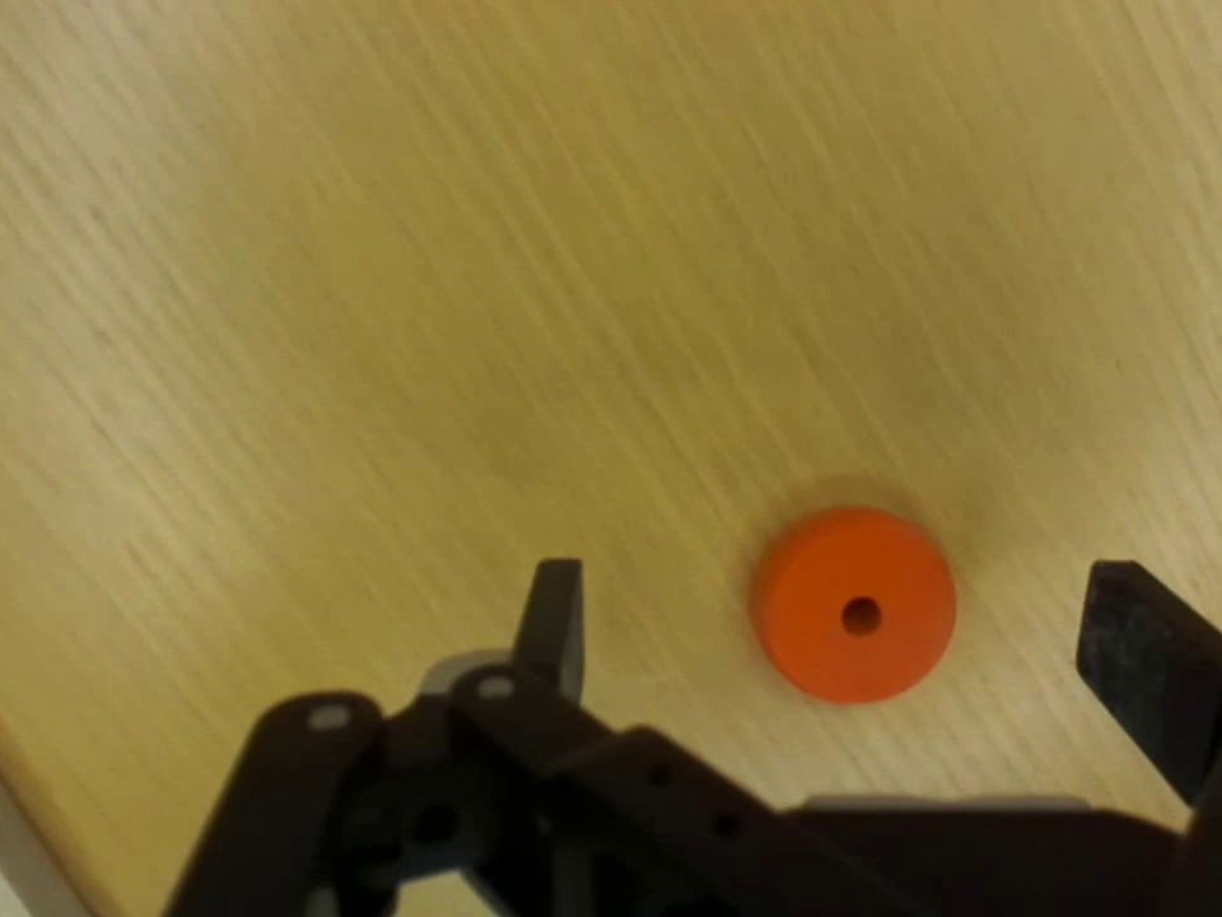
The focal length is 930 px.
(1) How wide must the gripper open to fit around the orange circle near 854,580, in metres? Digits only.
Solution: 0.038
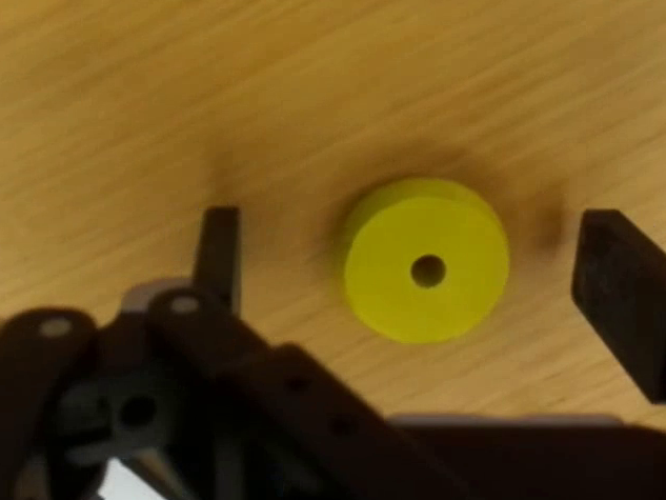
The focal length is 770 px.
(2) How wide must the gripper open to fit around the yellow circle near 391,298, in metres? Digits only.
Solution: 0.035
